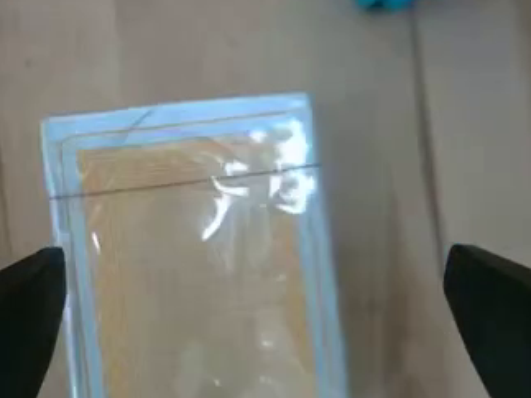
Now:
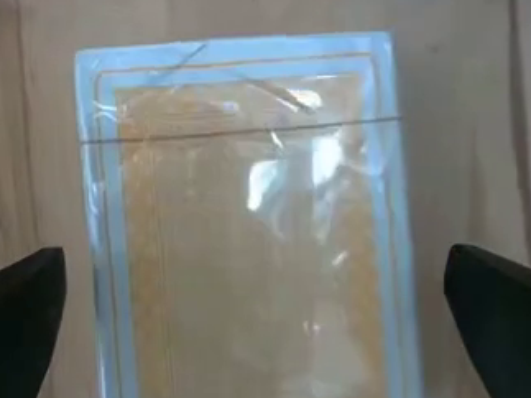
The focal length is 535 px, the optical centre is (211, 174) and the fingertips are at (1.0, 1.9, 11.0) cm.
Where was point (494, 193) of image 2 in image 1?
[408, 221]
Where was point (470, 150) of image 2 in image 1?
[388, 186]
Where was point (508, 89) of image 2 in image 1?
[417, 134]
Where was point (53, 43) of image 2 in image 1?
[22, 107]
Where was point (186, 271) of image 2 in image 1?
[144, 304]
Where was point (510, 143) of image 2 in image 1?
[420, 179]
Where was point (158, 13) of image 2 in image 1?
[112, 83]
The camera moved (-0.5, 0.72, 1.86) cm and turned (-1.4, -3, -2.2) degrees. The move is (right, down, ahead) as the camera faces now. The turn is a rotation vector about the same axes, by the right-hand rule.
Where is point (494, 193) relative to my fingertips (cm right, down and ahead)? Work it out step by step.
Same point in image 1: (408, 221)
Lens distortion: small
Without the rotation = (408, 221) rotated by (1.4, 3, 2.2) degrees = (438, 217)
Shift in x = 438 - 494 = -56 px
Pixels from centre = 438 - 211 = 227 px
Depth = (focal length * move right - pixels from centre * move ahead) / shift = (535 * (-0.5) - 227 * 1.86) / (-56) = (-267.5 - 422.22) / (-56) = -689.72 / (-56) = 12.3 cm
Right of the camera = (x - centre x) * depth / focal length = (494 - 211) * 12.3 / 535 = 6.5 cm
Down from the camera = (y - centre y) * depth / focal length = (193 - 174) * 12.3 / 535 = 0.4 cm
Offset = (right, down, depth) - fingertips = (6.5, 0.4, 12.3) - (1.0, 1.9, 11.0) = (5.5, -1.5, 1.3) cm
Is that point where the fingertips would close? no
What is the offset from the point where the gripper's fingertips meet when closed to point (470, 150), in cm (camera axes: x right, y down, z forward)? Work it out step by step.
Same point in image 1: (388, 186)
Lens distortion: small
Without the rotation = (388, 186) rotated by (1.4, 3, 2.2) degrees = (419, 180)
Shift in x = 419 - 470 = -51 px
Pixels from centre = 419 - 211 = 208 px
Depth = (focal length * move right - pixels from centre * move ahead) / shift = (535 * (-0.5) - 208 * 1.86) / (-51) = (-267.5 - 386.88) / (-51) = -654.38 / (-51) = 12.8 cm
Right of the camera = (x - centre x) * depth / focal length = (470 - 211) * 12.8 / 535 = 6.2 cm
Down from the camera = (y - centre y) * depth / focal length = (150 - 174) * 12.8 / 535 = -0.6 cm
Offset = (right, down, depth) - fingertips = (6.2, -0.6, 12.8) - (1.0, 1.9, 11.0) = (5.2, -2.5, 1.8) cm
Is that point where the fingertips would close? no
